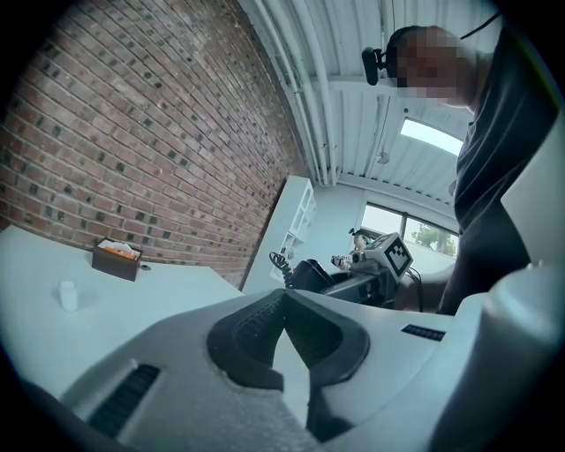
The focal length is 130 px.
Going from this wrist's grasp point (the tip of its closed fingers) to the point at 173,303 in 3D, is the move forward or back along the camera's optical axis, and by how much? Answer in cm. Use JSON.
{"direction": "forward", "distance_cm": 29.6}

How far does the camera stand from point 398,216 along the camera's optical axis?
7.739 feet

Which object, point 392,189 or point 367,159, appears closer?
point 367,159

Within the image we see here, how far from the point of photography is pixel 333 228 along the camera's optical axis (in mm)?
2448

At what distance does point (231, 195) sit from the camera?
1003mm

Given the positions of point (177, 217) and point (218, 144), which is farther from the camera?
point (218, 144)

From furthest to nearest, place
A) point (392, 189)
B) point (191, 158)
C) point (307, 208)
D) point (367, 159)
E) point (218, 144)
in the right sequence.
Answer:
point (392, 189)
point (367, 159)
point (307, 208)
point (218, 144)
point (191, 158)

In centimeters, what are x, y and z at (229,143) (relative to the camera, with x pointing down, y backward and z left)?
(-56.3, -82.1, 37.3)

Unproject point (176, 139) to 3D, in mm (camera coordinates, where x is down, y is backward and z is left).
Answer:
(-440, -523, 557)

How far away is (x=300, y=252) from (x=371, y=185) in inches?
77.07

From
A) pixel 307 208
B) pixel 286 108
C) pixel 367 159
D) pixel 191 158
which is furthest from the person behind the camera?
pixel 367 159

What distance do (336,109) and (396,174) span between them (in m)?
1.605

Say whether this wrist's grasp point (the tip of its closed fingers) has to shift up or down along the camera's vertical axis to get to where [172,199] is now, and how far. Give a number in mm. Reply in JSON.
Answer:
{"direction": "up", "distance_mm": 190}

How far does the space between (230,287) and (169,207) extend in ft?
2.010

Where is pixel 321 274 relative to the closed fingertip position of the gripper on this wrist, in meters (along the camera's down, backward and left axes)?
(0.026, -0.082, -0.052)

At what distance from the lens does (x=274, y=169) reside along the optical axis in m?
1.395

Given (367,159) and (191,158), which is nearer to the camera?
(191,158)

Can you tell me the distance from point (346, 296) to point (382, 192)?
2.963m

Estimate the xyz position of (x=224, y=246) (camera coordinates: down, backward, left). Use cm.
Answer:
(20.2, -109.2, 49.7)

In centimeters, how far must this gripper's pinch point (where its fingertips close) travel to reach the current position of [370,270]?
16.4

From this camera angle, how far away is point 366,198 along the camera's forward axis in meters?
2.437

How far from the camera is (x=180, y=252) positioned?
2.426 ft

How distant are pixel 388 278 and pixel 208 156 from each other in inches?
38.88

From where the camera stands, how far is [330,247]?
2368mm

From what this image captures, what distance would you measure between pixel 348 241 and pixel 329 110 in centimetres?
207.0

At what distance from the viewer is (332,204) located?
2.576 metres

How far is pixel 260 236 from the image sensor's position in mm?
1555
